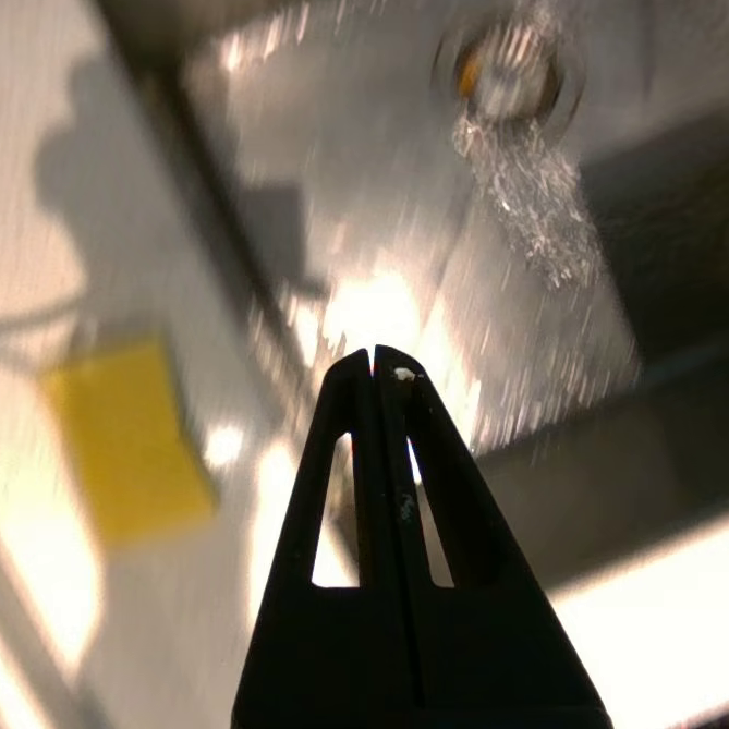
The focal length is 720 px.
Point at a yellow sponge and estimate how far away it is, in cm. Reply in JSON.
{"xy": [109, 390], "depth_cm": 33.1}
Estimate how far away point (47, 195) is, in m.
0.334
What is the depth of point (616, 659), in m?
0.384
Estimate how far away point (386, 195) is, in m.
0.575
